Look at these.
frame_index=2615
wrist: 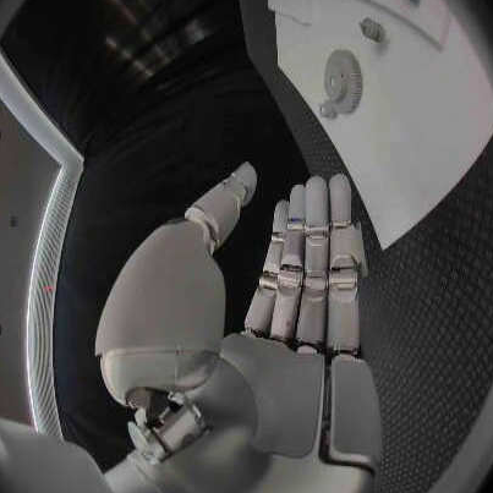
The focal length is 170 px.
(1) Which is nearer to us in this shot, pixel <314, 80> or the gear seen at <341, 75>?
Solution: the gear seen at <341, 75>
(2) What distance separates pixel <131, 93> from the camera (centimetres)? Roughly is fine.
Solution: 88 centimetres
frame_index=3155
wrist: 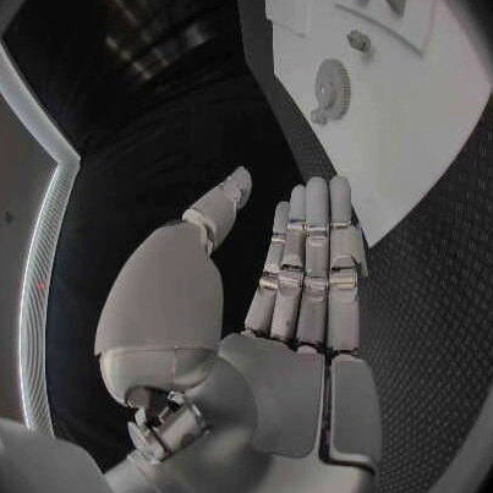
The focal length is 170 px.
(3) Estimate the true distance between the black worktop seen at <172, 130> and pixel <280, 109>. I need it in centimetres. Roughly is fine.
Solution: 89 centimetres
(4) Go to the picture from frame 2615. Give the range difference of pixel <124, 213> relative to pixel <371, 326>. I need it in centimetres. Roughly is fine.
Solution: 57 centimetres
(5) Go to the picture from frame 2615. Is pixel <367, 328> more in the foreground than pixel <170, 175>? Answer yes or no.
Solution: yes
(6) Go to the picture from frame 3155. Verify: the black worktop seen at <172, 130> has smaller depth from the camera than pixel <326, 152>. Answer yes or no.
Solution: no
